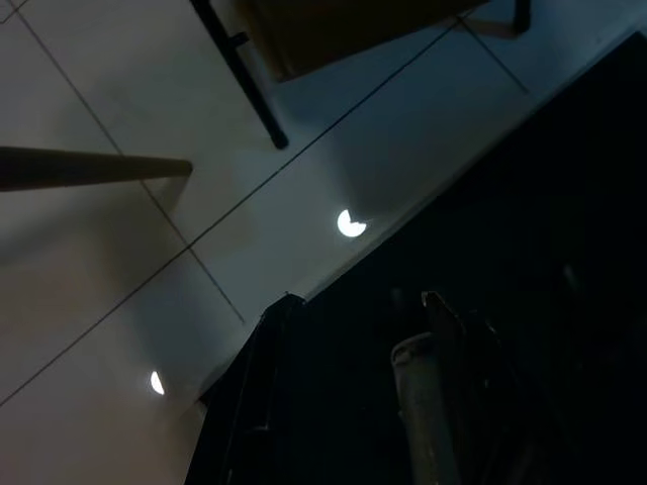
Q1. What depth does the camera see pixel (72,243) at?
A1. 76.5 centimeters

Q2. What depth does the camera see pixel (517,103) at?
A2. 65.9 centimeters

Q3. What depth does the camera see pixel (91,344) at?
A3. 75.9 centimeters

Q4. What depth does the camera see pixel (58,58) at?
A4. 77.6 centimeters

